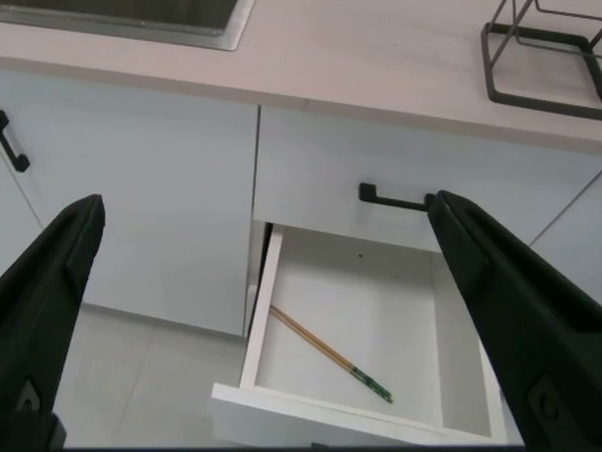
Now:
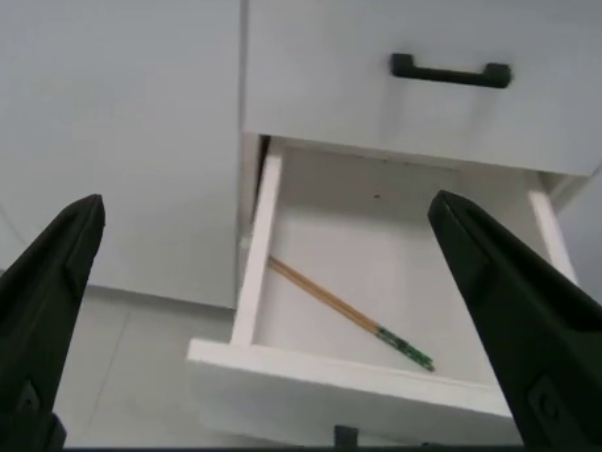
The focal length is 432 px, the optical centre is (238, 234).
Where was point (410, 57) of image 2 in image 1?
[374, 187]
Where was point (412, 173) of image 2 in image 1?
hidden
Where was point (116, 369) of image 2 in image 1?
[142, 383]
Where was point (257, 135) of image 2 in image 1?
[263, 221]
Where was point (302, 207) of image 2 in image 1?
[299, 263]
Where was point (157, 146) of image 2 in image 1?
[188, 225]
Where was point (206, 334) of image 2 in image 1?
[217, 355]
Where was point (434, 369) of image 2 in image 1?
[392, 402]
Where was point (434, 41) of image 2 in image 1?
[390, 179]
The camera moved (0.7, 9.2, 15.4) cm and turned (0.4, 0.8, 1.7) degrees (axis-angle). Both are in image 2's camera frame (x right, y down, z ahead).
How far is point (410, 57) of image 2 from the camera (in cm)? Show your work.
Same point in image 1: (374, 187)
Lens distortion: small
Without the rotation = (374, 187) rotated by (-0.4, -0.8, -1.7) degrees = (366, 186)
Parallax in y = 186 - 57 = 129 px
Pixels from centre = 186 - 234 = -48 px
Depth = (focal length × move down - pixels from centre × move ahead) / parallax = (432 × 9.2 - (-48) × 15.4) / 129 = (3974.4 - (-739.2)) / 129 = 4713.6 / 129 = 36.5 cm
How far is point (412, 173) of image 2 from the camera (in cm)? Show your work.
Same point in image 1: hidden, so can't triangulate
Depth by eye ≈ 63.0 cm
